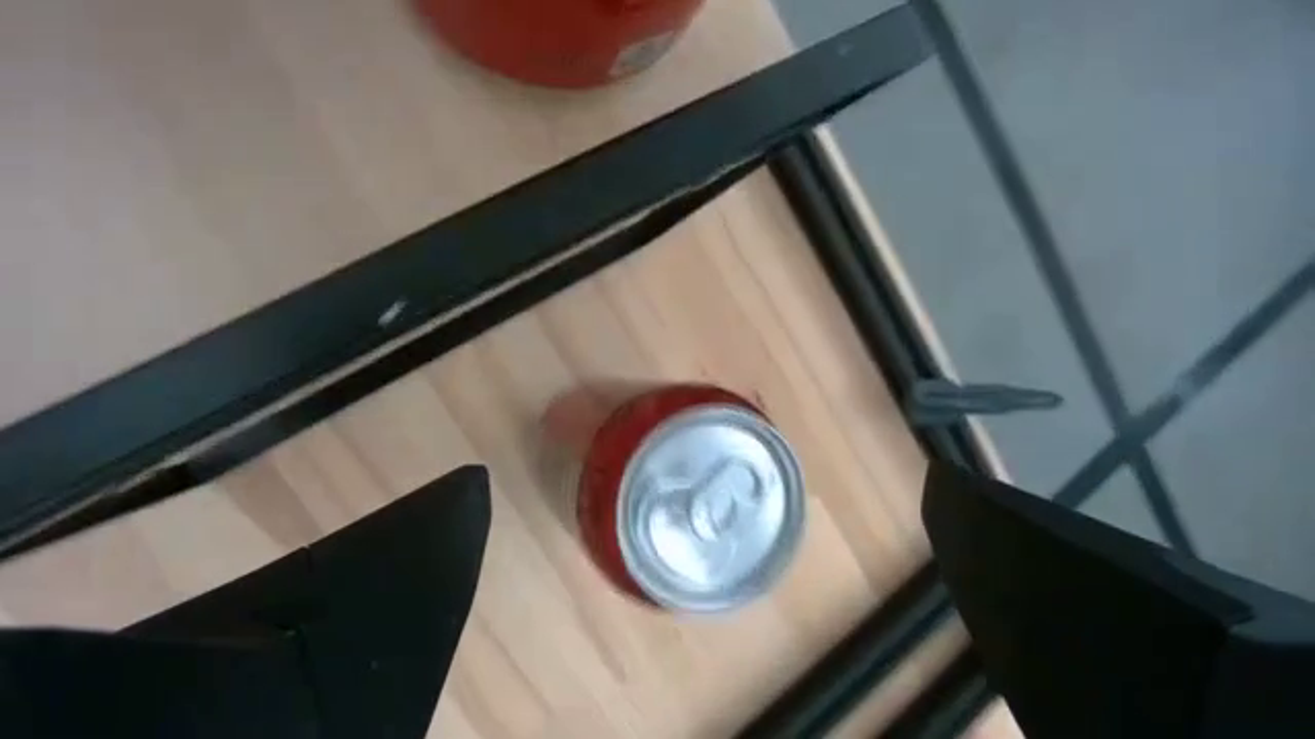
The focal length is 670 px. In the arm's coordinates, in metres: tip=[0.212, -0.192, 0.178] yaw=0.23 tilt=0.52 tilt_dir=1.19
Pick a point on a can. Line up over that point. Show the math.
Can: at (691, 479)
Spot straight below the gripper: (610, 459)
Offset right in the image ≈ 0.021 m
Offset up in the image ≈ -0.005 m
Image right, in the arm's axes = (cos(yaw), sin(yaw)) = (cos(0.23), sin(0.23)) = (0.974, 0.228)
Image up, in the arm's axes = (-sin(yaw), cos(yaw)) = (-0.228, 0.974)
Move = offset right · image right + offset up · image up = 0.021 · (0.974, 0.228) + (-0.005) · (-0.228, 0.974) = (0.022, 0.000) m
Target = tip + move = (0.212, -0.192) + (0.022, 0.000) = (0.234, -0.192) m
Length of the move = √(0.022² + 0.000²) = 0.022 m
Lined up before the move (within 0.02 m)? 0.022 ≥ 0.02, so no
